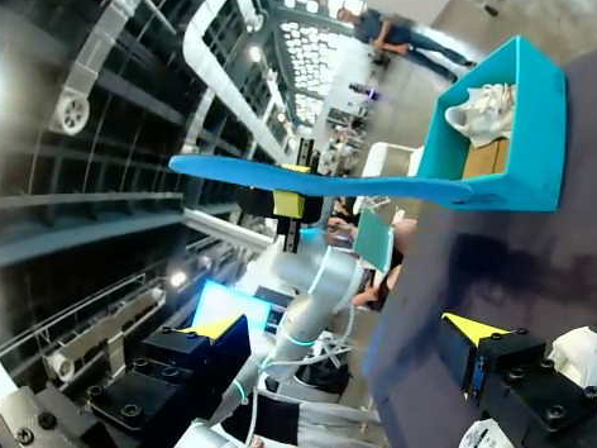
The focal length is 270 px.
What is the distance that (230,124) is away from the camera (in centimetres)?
691.6

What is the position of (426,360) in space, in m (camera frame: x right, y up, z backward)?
(0.292, -0.330, -0.522)

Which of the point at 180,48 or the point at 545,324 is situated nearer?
the point at 545,324

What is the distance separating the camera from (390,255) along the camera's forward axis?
147.7 centimetres

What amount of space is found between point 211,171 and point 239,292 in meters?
2.263

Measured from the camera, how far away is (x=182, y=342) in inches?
3.04

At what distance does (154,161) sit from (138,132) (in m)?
0.933

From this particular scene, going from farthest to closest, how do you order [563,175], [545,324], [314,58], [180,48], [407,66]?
1. [314,58]
2. [407,66]
3. [180,48]
4. [563,175]
5. [545,324]

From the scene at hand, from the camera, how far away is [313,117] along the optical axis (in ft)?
25.010

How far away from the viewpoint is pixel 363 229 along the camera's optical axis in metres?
1.439

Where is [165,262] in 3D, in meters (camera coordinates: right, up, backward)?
(-3.351, -0.938, -5.998)

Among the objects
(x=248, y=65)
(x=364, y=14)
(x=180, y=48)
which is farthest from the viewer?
(x=248, y=65)

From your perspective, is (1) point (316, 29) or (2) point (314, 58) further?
(2) point (314, 58)

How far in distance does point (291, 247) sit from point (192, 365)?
242 mm

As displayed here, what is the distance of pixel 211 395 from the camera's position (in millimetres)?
78

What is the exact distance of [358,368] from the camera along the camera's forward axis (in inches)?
112.52

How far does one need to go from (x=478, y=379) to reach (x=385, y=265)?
1.414 m

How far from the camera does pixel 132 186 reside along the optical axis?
4.697 m

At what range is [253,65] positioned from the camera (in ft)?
20.979

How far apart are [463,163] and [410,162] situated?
5.579ft

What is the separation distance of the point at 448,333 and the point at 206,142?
687.0 centimetres

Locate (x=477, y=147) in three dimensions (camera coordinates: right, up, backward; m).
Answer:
(0.462, 0.205, -0.564)
